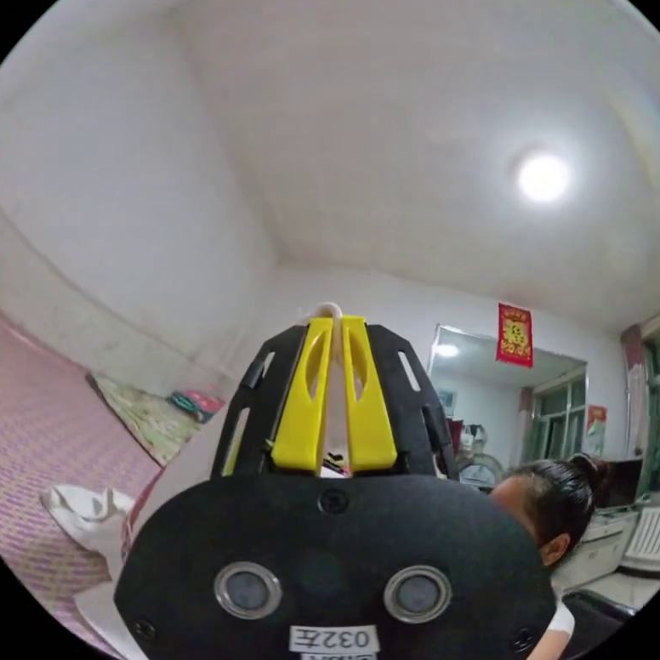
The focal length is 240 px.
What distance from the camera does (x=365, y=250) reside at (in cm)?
245.7

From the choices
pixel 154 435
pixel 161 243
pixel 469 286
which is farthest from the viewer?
pixel 469 286

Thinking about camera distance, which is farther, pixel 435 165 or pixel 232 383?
pixel 232 383

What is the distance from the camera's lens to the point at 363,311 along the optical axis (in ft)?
8.321

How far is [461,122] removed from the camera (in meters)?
1.010

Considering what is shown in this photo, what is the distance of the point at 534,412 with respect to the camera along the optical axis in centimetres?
320.4

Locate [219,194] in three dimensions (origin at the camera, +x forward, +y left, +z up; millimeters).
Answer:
(2004, 1111, 1313)

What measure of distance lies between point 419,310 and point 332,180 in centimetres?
155.2

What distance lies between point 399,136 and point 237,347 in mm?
2608

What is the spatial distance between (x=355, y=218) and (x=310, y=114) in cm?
102.8

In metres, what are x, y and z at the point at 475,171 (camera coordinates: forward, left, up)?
(1.269, -1.017, 1.116)

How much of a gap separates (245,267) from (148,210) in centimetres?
125.5

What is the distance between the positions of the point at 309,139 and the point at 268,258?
1.579 metres

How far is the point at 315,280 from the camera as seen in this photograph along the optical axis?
2.876 metres

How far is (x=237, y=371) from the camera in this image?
2568 millimetres

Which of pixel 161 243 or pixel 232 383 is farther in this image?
pixel 232 383

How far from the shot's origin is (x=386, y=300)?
2.556 metres

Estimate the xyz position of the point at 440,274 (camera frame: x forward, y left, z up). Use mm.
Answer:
(2319, -1159, 579)

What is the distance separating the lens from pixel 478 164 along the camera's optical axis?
1.213m

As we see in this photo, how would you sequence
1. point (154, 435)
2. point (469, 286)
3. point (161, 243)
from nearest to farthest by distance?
point (154, 435) < point (161, 243) < point (469, 286)

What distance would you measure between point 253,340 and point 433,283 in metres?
2.152

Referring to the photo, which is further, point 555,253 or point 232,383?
point 232,383

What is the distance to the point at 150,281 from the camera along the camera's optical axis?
5.465 ft
